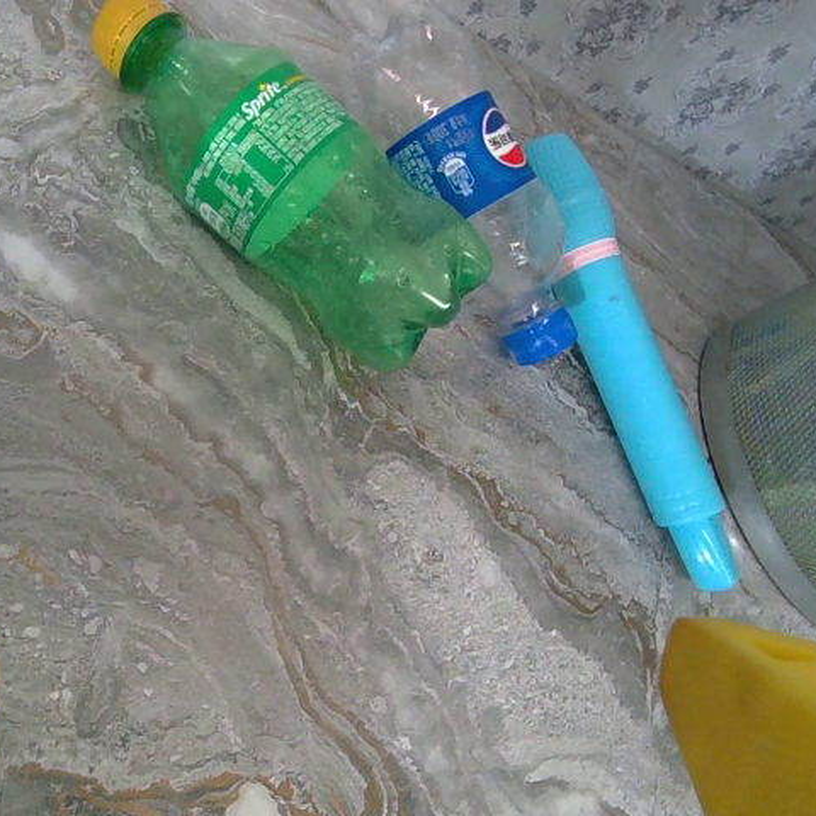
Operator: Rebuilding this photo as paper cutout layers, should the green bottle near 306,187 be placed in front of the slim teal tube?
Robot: yes
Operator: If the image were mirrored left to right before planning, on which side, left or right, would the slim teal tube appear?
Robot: left
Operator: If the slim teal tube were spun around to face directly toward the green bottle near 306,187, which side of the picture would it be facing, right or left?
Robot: left
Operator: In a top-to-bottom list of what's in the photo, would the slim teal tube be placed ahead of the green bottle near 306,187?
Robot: no
